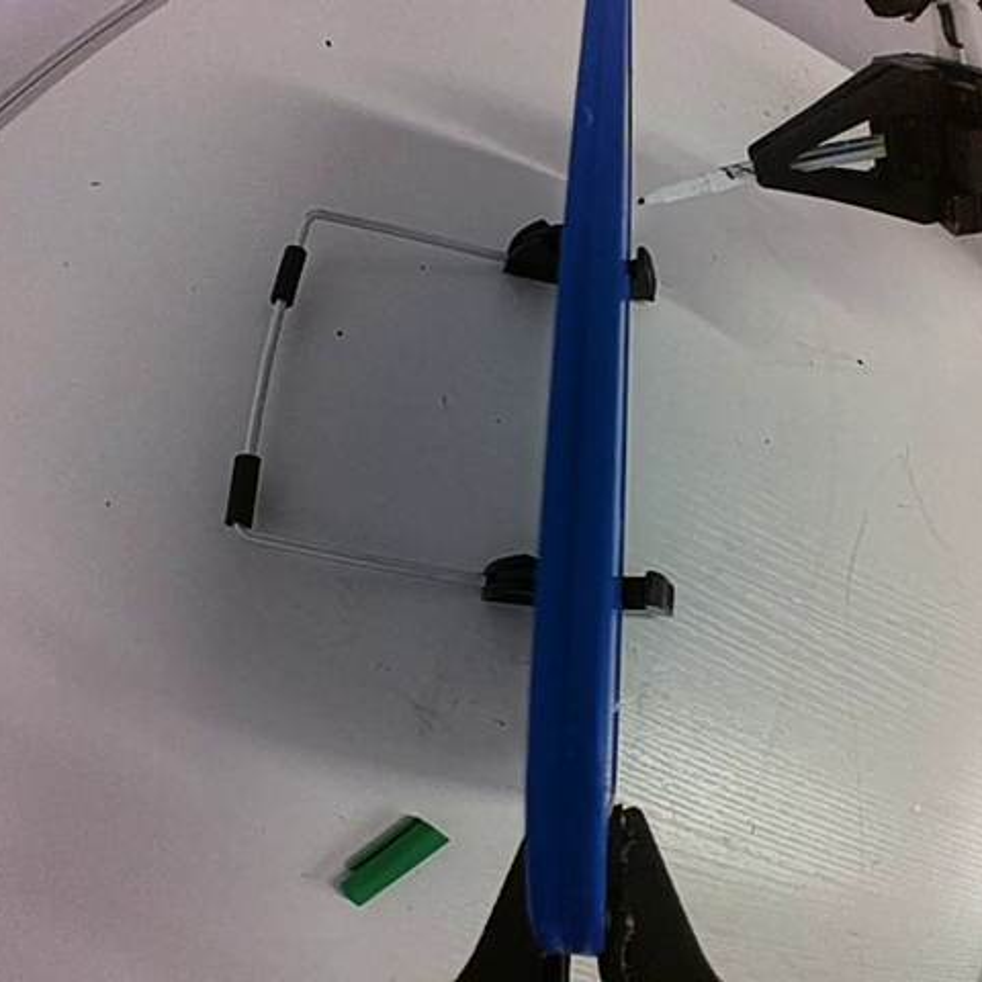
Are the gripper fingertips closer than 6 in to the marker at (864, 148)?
no

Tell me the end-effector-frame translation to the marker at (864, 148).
4.4 in right, 4.0 in up, 9.0 in forward

